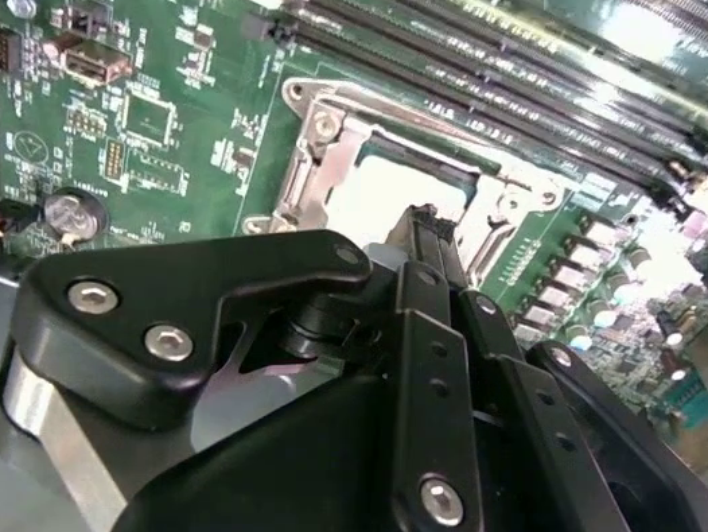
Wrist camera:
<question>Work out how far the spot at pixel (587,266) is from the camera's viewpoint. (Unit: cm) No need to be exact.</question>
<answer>20 centimeters</answer>
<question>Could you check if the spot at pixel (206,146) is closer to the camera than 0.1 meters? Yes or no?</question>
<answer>no</answer>
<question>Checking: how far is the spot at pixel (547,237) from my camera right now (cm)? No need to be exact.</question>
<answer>19 centimeters</answer>
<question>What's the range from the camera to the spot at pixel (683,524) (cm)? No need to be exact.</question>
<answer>8 centimeters</answer>
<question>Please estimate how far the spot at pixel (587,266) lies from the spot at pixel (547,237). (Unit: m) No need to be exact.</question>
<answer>0.02 meters</answer>
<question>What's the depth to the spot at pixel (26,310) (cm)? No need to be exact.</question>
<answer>7 centimeters</answer>
